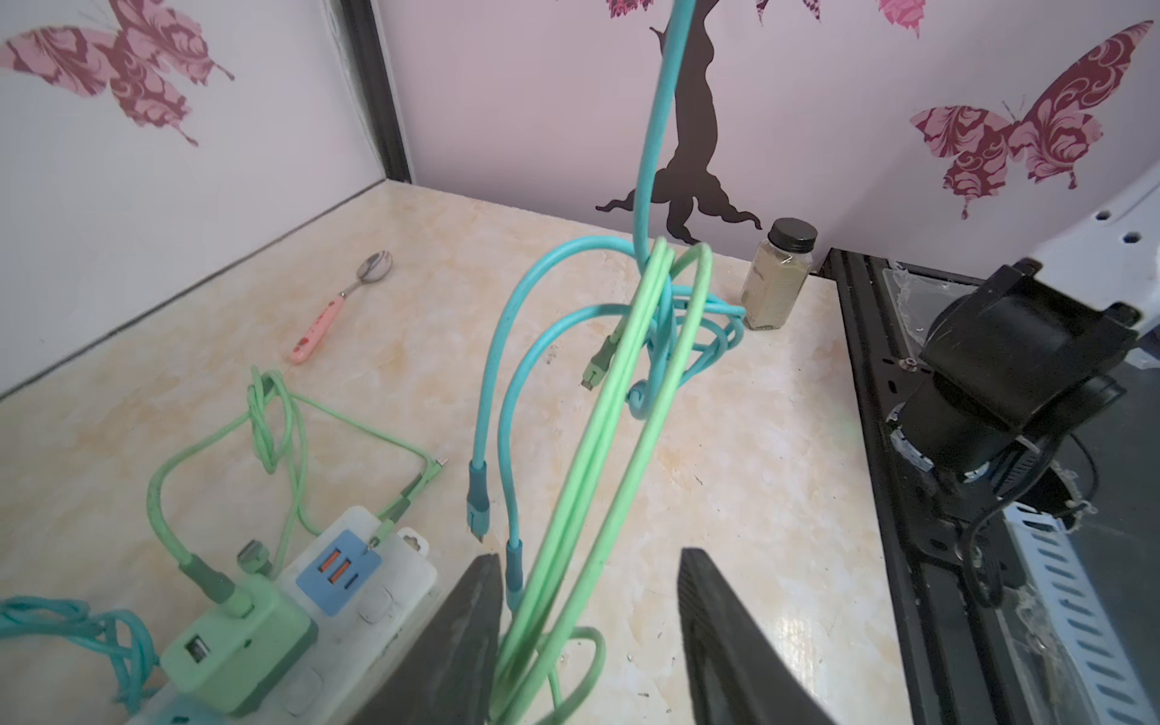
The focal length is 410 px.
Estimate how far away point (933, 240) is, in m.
0.558
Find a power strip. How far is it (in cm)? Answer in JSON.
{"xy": [356, 653], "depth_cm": 20.9}
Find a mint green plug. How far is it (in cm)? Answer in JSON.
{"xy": [227, 660], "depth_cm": 17.1}
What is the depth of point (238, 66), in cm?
50.6
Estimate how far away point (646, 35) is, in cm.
53.1
